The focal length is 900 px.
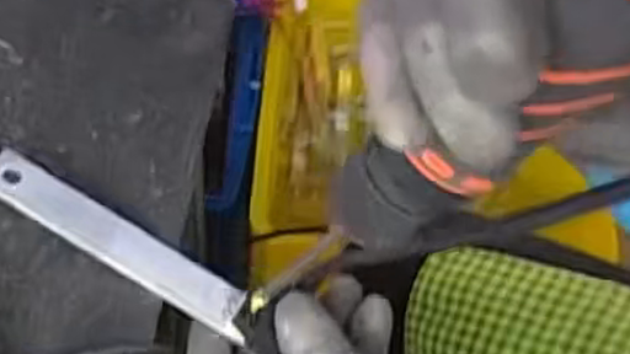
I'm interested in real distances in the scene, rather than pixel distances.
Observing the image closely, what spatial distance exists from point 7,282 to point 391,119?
0.723 ft

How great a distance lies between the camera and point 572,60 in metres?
0.213

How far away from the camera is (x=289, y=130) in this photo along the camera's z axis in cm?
134.4

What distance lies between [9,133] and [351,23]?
44.13 inches

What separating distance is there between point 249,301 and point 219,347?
0.024m

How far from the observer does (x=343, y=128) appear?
4.408ft

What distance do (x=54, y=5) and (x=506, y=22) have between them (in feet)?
1.059

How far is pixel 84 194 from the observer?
1.271 feet

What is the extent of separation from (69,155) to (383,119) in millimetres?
227

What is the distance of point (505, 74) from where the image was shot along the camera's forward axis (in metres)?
0.202

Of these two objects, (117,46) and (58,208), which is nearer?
(58,208)

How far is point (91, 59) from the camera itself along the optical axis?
444mm

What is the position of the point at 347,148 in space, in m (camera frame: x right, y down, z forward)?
(0.048, -0.043, 1.351)

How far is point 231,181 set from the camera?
43.66 inches

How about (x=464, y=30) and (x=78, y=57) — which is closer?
(x=464, y=30)

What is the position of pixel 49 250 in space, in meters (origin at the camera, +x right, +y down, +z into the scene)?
(-0.116, 0.032, 0.386)

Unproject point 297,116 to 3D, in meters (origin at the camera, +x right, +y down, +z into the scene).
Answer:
(-0.027, -0.091, 1.348)

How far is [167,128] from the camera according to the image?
0.425 meters

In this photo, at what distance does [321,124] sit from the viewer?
4.449ft

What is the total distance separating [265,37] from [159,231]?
0.859m

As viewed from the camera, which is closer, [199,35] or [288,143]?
[199,35]

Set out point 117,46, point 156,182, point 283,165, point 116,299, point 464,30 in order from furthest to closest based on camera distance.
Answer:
point 283,165 > point 117,46 > point 156,182 > point 116,299 > point 464,30

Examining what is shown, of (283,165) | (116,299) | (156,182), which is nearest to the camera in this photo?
(116,299)
